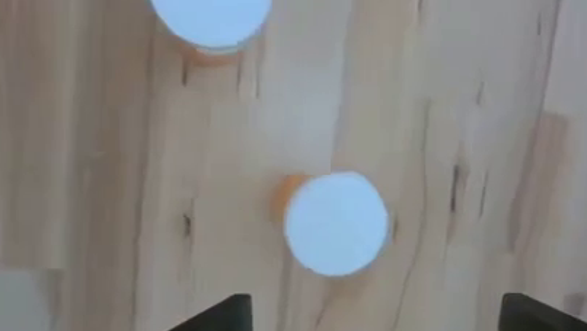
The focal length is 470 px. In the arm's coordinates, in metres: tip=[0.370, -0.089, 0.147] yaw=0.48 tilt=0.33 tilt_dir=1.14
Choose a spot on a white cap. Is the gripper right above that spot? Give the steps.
White cap: pixel (335, 213)
Where the gripper would land: (298, 240)
Error right in the picture ~ 0.016 m
Error up in the picture ~ 0.011 m
Picture right, in the arm's axes = (cos(yaw), sin(yaw)) = (cos(0.48), sin(0.48)) = (0.887, 0.462)
Picture up, in the arm's axes = (-sin(yaw), cos(yaw)) = (-0.462, 0.887)
Move = error right * picture right + error up * picture up = 0.016 * (0.887, 0.462) + 0.011 * (-0.462, 0.887) = (0.009, 0.017) m
Goal = tip + move = (0.370, -0.089) + (0.009, 0.017) = (0.379, -0.072) m
Distance to move = sqrt(0.009**2 + 0.017**2) = 0.019 m
Lined up (within 0.02 m)? 0.019 < 0.02, so yes
